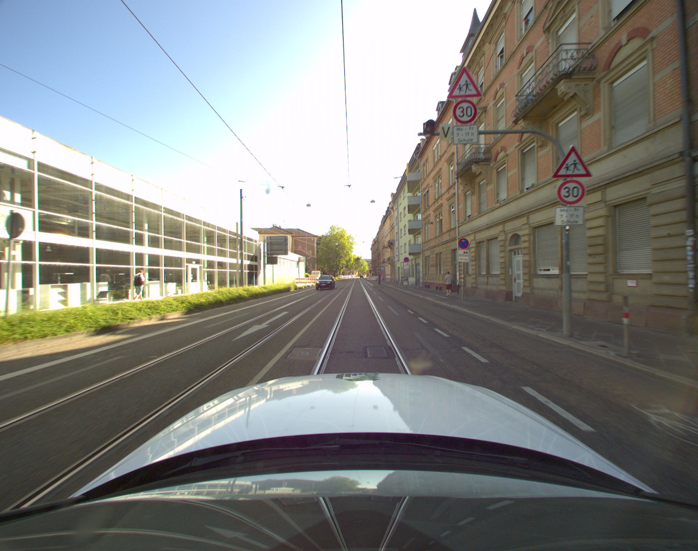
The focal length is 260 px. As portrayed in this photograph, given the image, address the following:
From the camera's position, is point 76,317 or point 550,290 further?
point 550,290

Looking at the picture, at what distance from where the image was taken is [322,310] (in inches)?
431

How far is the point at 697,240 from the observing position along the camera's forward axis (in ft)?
18.7

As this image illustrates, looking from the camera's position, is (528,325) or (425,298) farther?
(425,298)

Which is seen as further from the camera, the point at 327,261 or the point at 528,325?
the point at 327,261

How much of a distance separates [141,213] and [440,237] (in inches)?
873

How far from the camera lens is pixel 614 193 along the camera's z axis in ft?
24.9

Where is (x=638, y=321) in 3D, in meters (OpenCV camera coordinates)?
(7.52, 1.23, 6.89)

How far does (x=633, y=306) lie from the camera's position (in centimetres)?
705

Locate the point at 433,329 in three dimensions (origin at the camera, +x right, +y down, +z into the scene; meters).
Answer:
(2.28, 1.56, 7.47)

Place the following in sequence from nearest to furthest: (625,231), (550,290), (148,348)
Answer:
(148,348) → (625,231) → (550,290)

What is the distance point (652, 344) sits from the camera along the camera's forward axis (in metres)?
5.25

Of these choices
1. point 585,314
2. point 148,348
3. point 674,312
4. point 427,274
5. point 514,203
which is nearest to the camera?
point 148,348

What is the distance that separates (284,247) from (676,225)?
3341 centimetres

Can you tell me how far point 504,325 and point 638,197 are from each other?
4764 mm

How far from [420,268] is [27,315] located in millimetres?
29159

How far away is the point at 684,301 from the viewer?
5936 millimetres

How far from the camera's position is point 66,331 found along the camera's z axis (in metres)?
6.66

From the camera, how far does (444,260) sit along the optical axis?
22.2 meters

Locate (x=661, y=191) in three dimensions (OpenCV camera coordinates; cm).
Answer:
(752, -199, 637)

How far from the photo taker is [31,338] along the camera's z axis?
5.87 m

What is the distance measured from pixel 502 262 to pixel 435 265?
1151 cm

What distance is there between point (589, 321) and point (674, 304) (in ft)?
5.96
